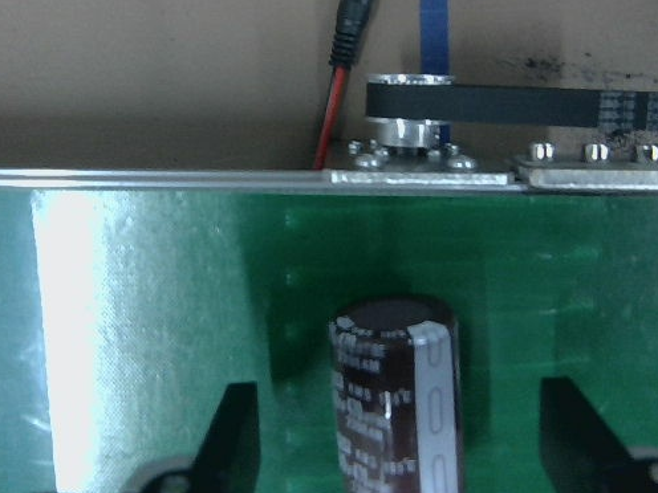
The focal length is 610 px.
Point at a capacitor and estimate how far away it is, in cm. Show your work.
Position in the image: (395, 361)
Edges: (333, 400), (458, 395)
Apparent size = √((458 − 333)² + (400 − 395)²) = 125 px
Physical size ≈ 3.1 cm
Distance = focal length × physical size / apparent size = 610 × 3.1 / 125 = 15.1 cm
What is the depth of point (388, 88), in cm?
17.6
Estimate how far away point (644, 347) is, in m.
0.17
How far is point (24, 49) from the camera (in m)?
0.21
